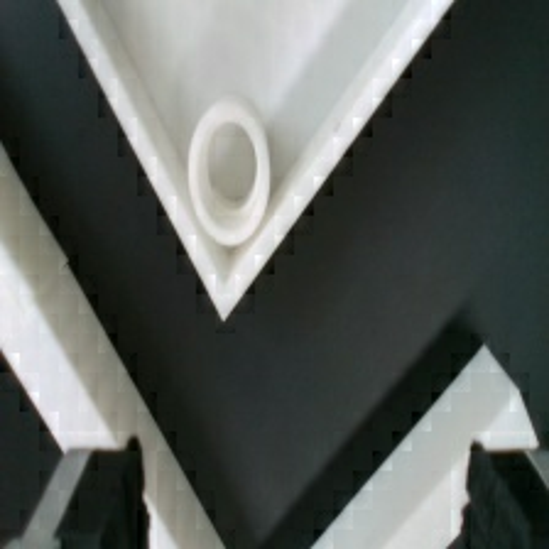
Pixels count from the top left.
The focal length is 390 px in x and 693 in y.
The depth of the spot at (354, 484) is 21.1 centimetres.
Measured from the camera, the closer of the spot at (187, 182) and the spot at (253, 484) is the spot at (187, 182).
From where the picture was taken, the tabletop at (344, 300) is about 19.3 centimetres away.
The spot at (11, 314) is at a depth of 16.1 centimetres.
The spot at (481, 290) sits 19.6 centimetres from the camera.
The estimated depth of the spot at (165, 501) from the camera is 17.9 centimetres.
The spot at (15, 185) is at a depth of 17.3 centimetres.
